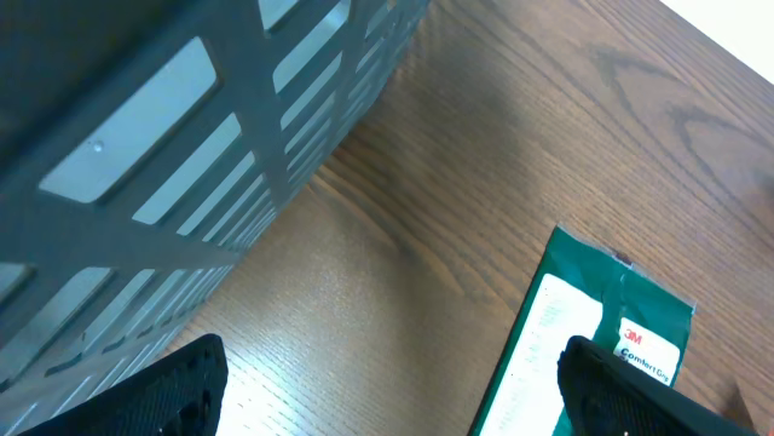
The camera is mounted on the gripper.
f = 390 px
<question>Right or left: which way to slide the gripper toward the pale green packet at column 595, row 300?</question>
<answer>right</answer>
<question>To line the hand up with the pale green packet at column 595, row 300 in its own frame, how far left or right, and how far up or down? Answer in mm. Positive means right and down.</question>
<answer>161, 119</answer>
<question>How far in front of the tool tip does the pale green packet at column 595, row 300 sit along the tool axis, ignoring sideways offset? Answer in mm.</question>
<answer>175</answer>
